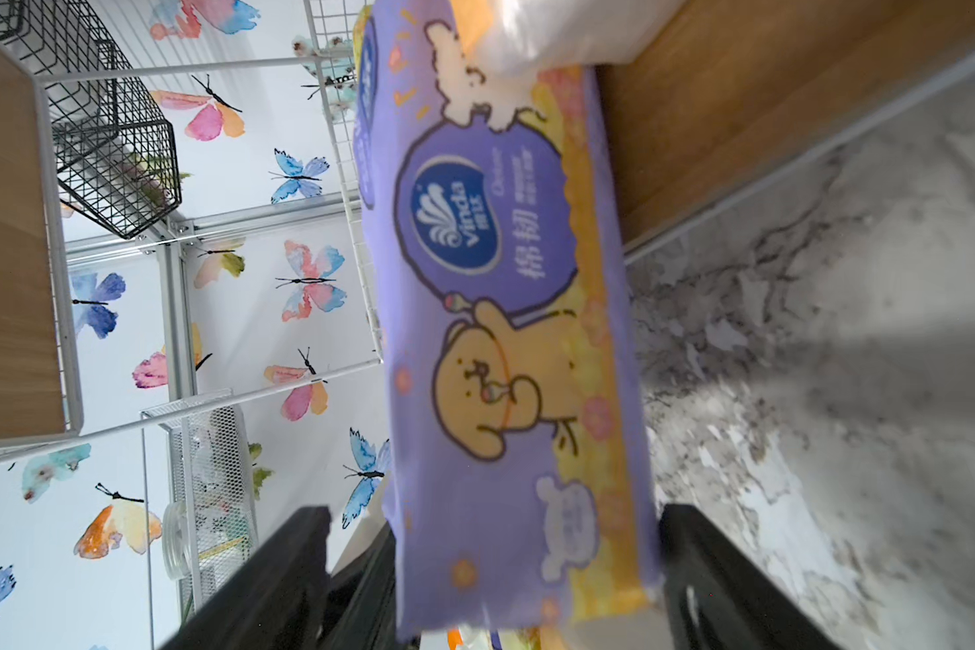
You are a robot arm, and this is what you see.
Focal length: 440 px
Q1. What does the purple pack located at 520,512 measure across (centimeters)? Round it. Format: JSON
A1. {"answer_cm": 5}

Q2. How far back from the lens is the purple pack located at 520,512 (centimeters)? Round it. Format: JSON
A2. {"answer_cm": 8}

